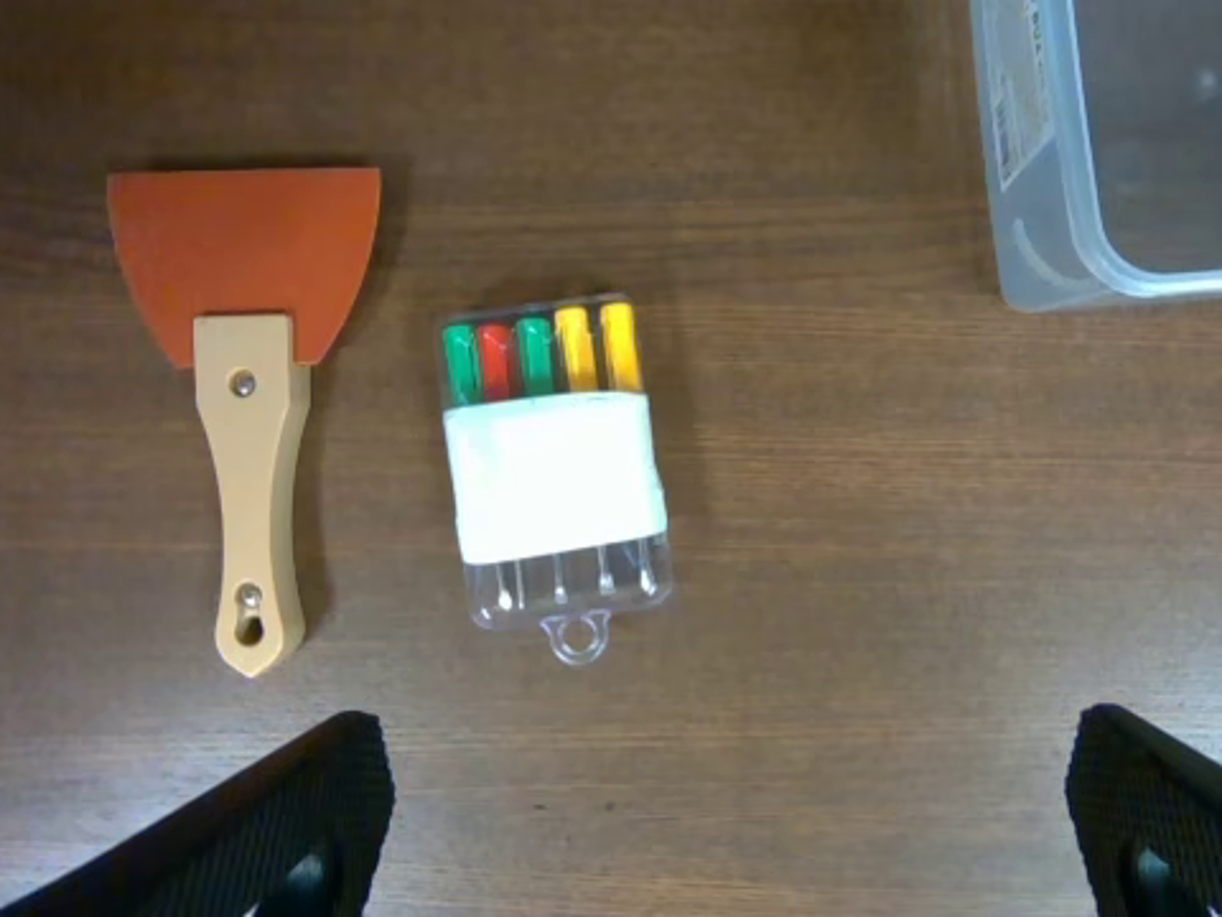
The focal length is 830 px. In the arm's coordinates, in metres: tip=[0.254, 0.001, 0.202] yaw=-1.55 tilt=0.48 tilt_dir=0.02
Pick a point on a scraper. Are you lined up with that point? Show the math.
Scraper: at (248, 385)
Spot straight below the gripper: (732, 564)
Error right in the image ~ -0.174 m
Error up in the image ~ 0.064 m
Image right, in the arm's axes = (cos(yaw), sin(yaw)) = (cos(-1.55), sin(-1.55)) = (0.021, -1.000)
Image up, in the arm's axes = (-sin(yaw), cos(yaw)) = (1.000, 0.021)
Move = error right * image right + error up * image up = -0.174 * (0.021, -1.000) + 0.064 * (1.000, 0.021) = (0.060, 0.175) m
Target = tip + move = (0.254, 0.001) + (0.060, 0.175) = (0.314, 0.176) m
Length of the move = sqrt(0.060**2 + 0.175**2) = 0.185 m
Lined up (within 0.02 m)? 0.185 >= 0.02, so no
